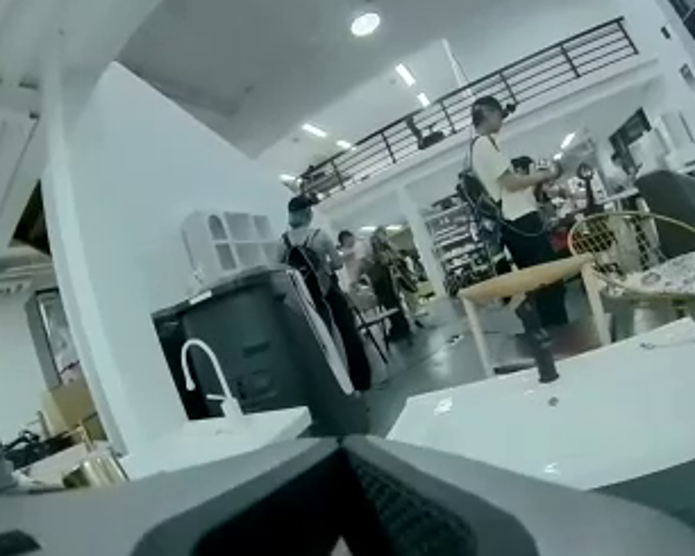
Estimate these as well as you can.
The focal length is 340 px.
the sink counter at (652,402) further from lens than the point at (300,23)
no
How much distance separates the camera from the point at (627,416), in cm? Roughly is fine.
46 cm
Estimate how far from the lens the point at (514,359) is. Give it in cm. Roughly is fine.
99 cm
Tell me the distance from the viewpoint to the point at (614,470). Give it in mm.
375 mm
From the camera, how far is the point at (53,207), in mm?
1859 mm
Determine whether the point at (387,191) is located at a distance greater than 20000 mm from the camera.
no
